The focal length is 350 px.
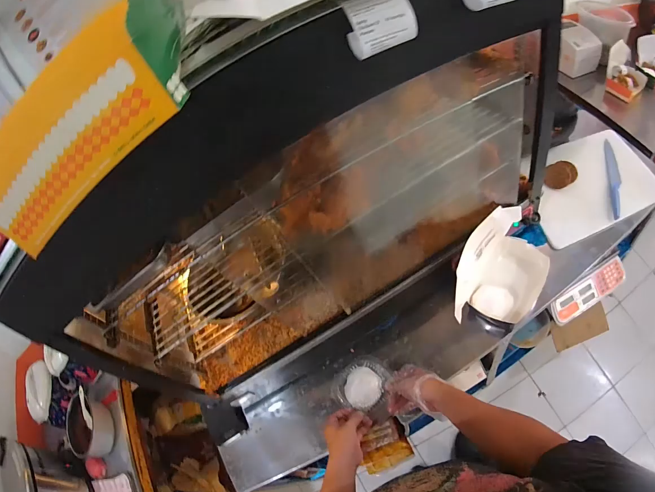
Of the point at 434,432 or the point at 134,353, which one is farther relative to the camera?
the point at 434,432

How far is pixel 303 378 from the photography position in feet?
2.560

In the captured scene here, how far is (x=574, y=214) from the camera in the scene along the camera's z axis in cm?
69.9

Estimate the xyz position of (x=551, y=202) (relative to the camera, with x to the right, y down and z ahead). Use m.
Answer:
(0.558, -0.117, 0.742)

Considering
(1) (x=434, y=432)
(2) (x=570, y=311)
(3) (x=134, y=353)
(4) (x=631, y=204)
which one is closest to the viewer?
(3) (x=134, y=353)

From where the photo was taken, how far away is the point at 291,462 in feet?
2.311

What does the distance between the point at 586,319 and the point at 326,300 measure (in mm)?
1045

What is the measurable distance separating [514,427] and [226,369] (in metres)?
0.591

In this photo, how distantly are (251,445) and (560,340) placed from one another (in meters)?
1.112

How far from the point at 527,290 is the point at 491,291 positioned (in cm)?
9.1

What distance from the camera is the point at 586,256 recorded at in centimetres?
67.3

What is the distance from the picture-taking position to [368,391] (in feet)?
2.160

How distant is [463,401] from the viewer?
0.496 meters

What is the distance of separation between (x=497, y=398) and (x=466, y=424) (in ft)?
3.248

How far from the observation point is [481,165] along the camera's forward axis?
2.185 ft

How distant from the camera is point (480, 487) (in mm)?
241

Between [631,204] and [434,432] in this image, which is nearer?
[631,204]

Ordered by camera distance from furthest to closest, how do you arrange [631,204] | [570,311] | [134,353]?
1. [570,311]
2. [631,204]
3. [134,353]

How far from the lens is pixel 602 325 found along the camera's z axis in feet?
3.261

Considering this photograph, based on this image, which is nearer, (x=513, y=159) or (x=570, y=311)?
(x=513, y=159)

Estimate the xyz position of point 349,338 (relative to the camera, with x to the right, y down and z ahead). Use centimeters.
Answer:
(4.7, 21.2, 78.2)

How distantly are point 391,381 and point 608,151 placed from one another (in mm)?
893

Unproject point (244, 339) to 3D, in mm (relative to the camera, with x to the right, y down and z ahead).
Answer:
(-189, 203, 740)
